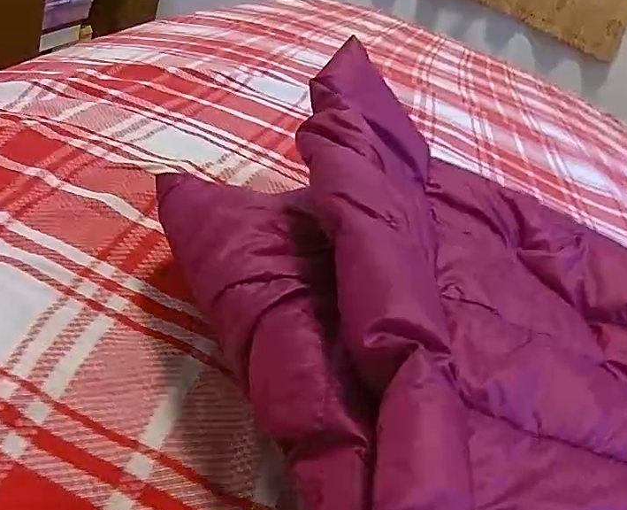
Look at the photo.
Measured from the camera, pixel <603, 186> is 56 cm away.
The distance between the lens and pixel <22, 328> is 17 cm.
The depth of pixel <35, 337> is 17 cm.
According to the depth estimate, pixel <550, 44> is 195 cm from the camera.
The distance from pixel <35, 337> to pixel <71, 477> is 6 cm.
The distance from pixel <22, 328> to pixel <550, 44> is 224 cm.
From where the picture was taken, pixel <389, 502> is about 8 cm away.
